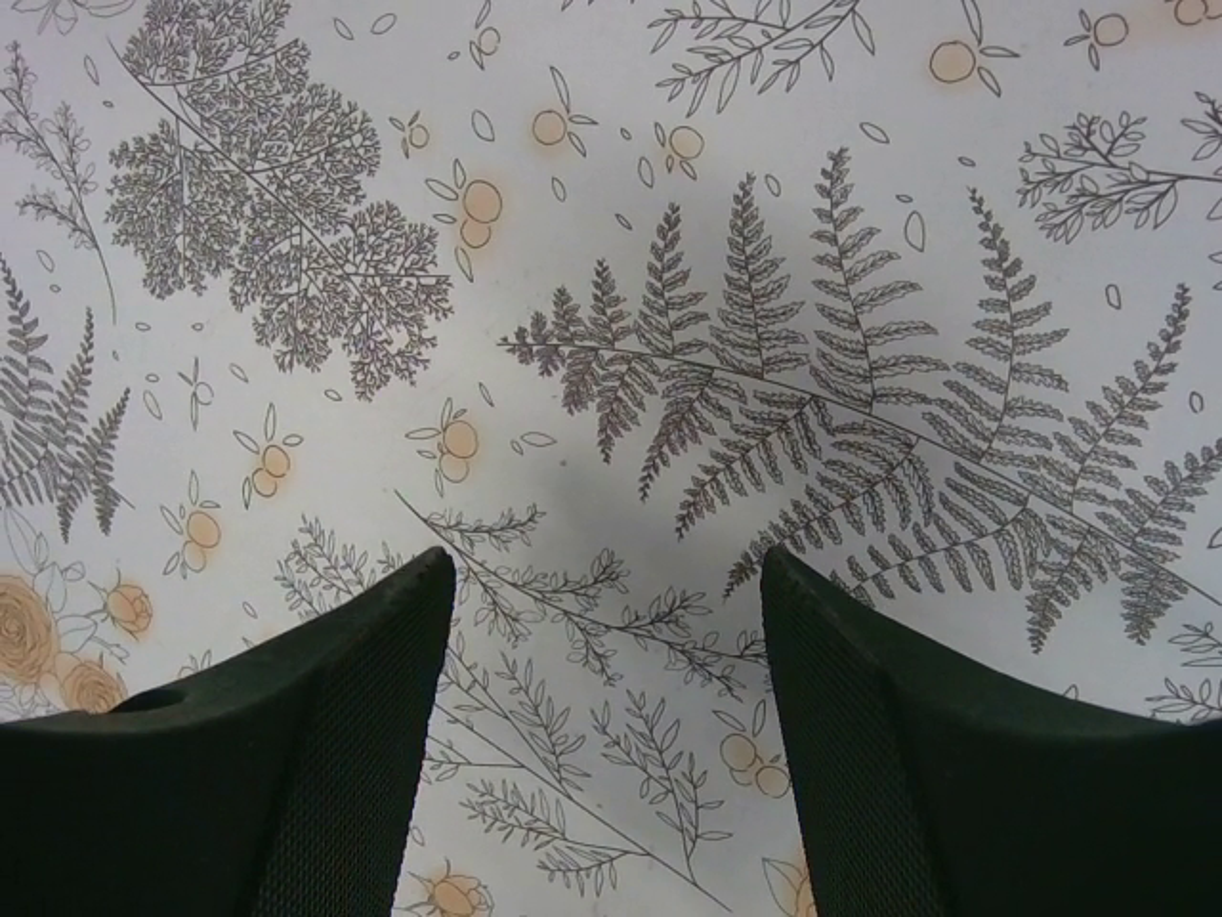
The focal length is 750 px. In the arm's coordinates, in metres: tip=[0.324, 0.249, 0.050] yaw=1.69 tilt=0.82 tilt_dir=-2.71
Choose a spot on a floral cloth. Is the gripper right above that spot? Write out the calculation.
Floral cloth: at (611, 251)
Where the gripper would land: (652, 532)
Offset right in the image ≈ -0.010 m
Offset up in the image ≈ 0.067 m
Image right, in the arm's axes = (cos(yaw), sin(yaw)) = (cos(1.69), sin(1.69)) = (-0.119, 0.993)
Image up, in the arm's axes = (-sin(yaw), cos(yaw)) = (-0.993, -0.119)
Move = offset right × image right + offset up × image up = -0.010 × (-0.119, 0.993) + 0.067 × (-0.993, -0.119) = (-0.065, -0.018) m
Target = tip + move = (0.324, 0.249) + (-0.065, -0.018) = (0.259, 0.231) m
Distance to move = √((-0.065)² + (-0.018)²) = 0.067 m
Lined up (within 0.02 m)? 0.067 ≥ 0.02, so no
